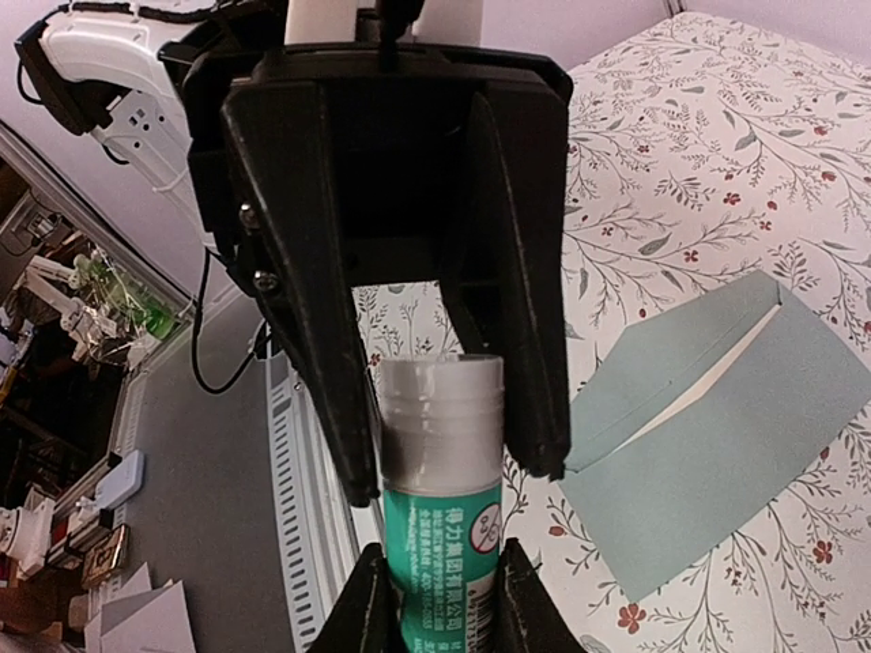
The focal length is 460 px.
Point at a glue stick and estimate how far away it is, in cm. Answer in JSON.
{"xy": [442, 404], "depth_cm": 7.5}
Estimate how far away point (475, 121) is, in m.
0.096
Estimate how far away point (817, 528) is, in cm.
19.0
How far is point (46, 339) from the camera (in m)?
2.453
